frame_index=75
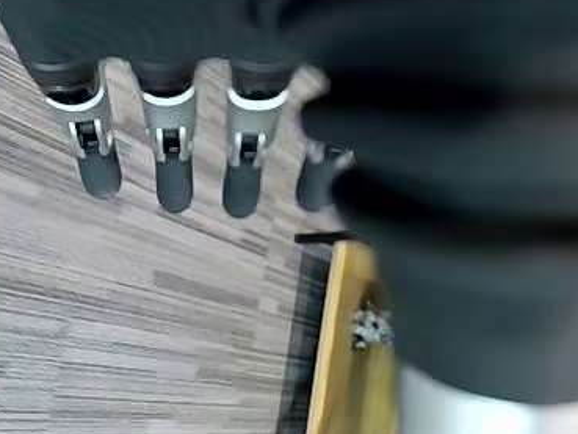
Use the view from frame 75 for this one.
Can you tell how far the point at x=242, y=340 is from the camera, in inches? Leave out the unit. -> 38.2
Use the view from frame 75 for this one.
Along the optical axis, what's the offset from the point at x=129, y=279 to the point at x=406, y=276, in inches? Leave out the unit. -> -27.4
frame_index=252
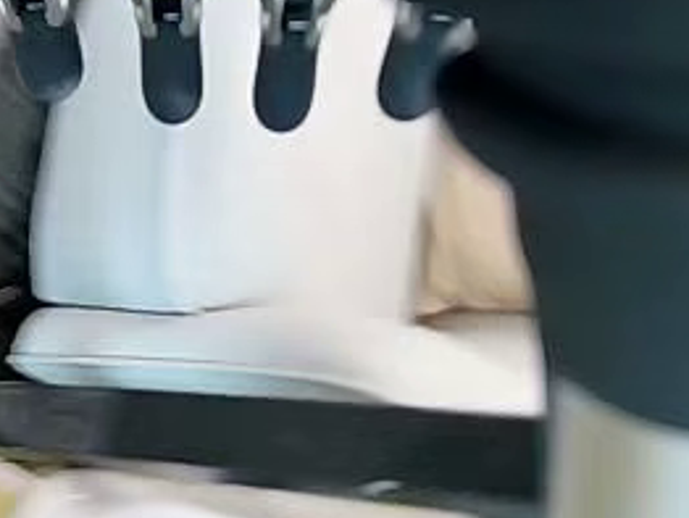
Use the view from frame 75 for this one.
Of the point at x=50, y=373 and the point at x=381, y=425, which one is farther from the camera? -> point at x=381, y=425
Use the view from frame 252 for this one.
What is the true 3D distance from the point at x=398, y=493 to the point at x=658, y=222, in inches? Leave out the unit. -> 6.7
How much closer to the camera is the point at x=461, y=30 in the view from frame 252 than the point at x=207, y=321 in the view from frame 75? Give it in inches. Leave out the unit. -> 30.5
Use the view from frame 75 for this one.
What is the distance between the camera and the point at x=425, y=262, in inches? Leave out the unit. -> 2.5
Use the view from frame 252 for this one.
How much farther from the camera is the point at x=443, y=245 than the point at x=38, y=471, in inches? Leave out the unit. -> 24.4
